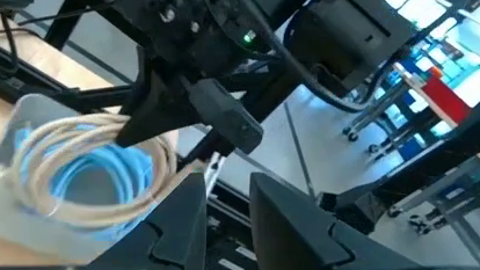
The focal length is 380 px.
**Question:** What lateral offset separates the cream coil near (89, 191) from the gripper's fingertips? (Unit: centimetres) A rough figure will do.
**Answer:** left: 12

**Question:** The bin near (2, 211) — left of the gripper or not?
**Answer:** Yep.

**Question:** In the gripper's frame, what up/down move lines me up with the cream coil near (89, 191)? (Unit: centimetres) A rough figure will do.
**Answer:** down: 15

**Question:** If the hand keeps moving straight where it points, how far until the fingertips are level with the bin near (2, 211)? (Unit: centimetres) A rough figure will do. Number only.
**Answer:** 21

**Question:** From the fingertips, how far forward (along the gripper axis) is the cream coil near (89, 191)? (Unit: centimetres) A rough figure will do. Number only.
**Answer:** 24

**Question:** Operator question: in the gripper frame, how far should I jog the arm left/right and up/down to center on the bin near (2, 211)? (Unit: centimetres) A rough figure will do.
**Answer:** left: 19; down: 15

